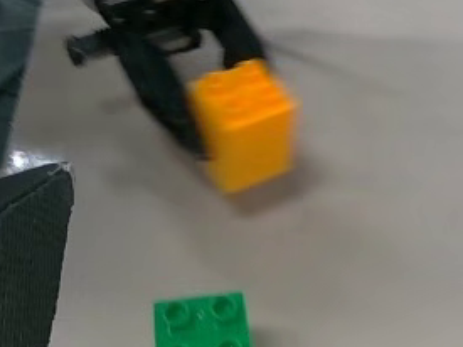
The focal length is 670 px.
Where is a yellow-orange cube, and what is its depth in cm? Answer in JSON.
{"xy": [243, 106], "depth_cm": 26.8}
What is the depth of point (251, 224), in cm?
28.1
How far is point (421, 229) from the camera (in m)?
0.28
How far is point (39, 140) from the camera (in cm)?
32.2
